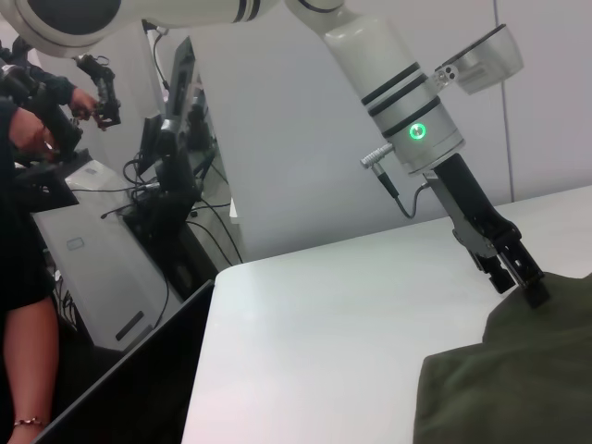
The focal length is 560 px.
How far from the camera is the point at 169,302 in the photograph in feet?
5.575

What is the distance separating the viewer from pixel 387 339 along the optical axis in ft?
1.735

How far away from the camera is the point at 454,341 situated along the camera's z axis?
502 millimetres

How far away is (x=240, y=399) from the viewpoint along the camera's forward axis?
1.623 feet

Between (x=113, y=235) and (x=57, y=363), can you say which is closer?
(x=57, y=363)

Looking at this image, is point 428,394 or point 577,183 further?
point 577,183

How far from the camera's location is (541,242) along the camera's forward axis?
64.6cm

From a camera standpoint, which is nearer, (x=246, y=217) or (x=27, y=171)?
(x=246, y=217)

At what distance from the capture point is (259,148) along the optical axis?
771mm

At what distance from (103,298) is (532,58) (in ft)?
4.498

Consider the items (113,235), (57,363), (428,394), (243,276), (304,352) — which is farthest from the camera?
(113,235)

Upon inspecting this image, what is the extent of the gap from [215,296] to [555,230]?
0.418m

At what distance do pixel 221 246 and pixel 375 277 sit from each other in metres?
1.276

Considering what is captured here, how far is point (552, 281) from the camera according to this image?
55.7 cm

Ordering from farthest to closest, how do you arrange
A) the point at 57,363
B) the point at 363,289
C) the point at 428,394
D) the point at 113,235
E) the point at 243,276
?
the point at 113,235
the point at 57,363
the point at 243,276
the point at 363,289
the point at 428,394

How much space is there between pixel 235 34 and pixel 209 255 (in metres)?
1.181

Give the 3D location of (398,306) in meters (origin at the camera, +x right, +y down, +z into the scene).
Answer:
(0.101, 0.086, 0.582)

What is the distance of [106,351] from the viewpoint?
3.390ft

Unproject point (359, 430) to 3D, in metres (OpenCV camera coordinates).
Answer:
(0.044, 0.155, 0.423)

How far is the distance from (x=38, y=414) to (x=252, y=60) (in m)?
0.641

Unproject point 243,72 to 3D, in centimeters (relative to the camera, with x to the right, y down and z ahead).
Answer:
(-7.5, -19.7, 73.2)

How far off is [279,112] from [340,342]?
344 millimetres

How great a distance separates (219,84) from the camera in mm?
739
